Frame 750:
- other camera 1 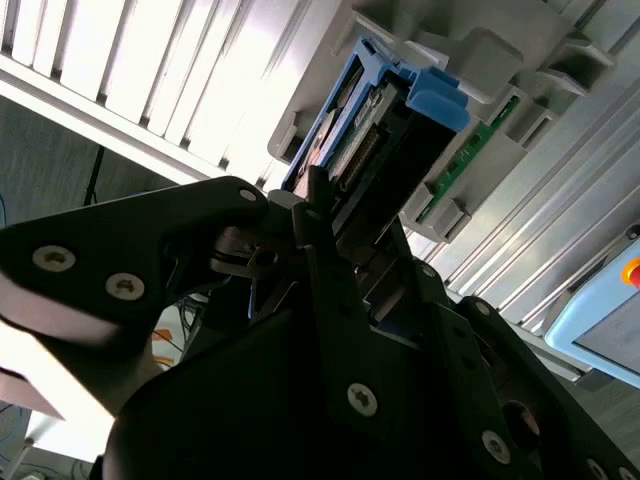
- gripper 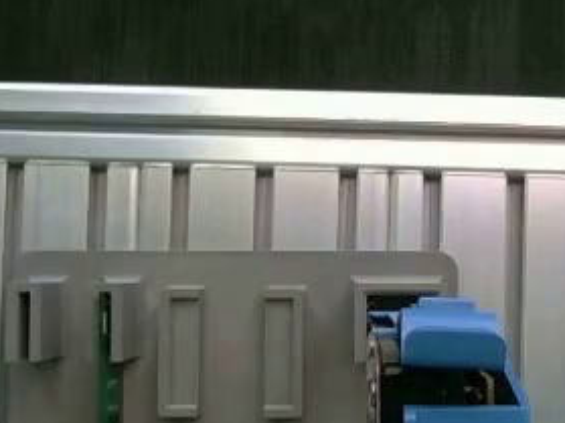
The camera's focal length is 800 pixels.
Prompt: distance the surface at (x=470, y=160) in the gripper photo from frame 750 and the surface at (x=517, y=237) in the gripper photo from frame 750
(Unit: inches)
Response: 1.7 inches.

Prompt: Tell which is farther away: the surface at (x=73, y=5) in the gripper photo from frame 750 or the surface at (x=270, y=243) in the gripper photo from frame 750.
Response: The surface at (x=73, y=5) in the gripper photo from frame 750.

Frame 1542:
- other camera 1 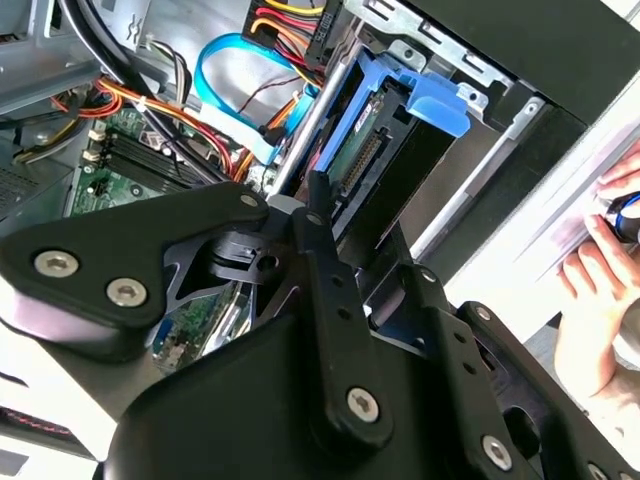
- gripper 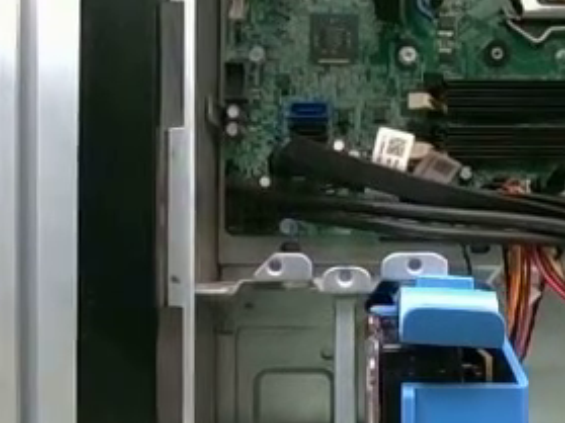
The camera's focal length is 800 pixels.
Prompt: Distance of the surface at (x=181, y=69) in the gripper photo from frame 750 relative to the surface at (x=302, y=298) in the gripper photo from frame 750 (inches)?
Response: 36.7 inches.

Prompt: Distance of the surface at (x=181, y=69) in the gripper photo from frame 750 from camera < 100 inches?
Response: Yes.

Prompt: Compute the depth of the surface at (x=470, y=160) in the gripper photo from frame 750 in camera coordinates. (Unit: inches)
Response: 14.7 inches.

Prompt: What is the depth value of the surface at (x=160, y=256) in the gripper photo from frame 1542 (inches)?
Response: 7.8 inches.

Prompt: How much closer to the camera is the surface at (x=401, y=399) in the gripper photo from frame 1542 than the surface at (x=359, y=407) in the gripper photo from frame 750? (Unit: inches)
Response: 9.3 inches.

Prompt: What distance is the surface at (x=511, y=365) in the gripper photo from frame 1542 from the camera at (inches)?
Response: 4.9 inches.

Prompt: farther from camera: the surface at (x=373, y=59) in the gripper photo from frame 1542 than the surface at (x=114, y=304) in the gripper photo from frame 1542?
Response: Yes.

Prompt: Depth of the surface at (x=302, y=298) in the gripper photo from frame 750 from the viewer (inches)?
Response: 14.2 inches.

